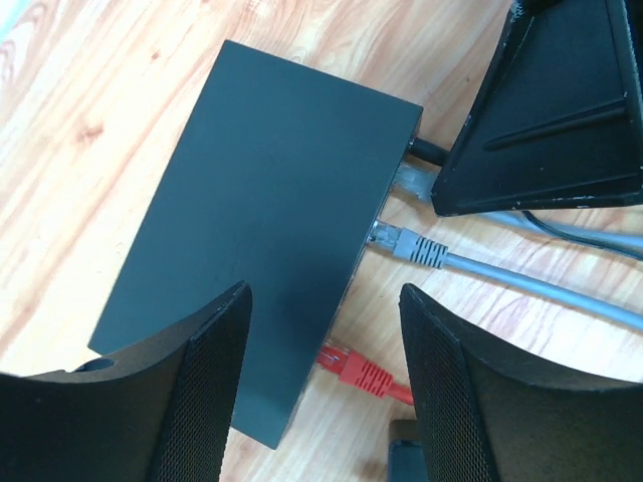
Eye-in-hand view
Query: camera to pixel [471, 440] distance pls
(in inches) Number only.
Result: 3.2
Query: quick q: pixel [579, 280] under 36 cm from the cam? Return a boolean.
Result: true
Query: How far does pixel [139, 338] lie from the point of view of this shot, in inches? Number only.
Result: 6.9
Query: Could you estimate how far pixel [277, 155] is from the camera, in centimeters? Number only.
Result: 17.4
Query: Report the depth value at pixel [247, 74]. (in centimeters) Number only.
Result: 18.0
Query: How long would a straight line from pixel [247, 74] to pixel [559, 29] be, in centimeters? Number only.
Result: 12.6
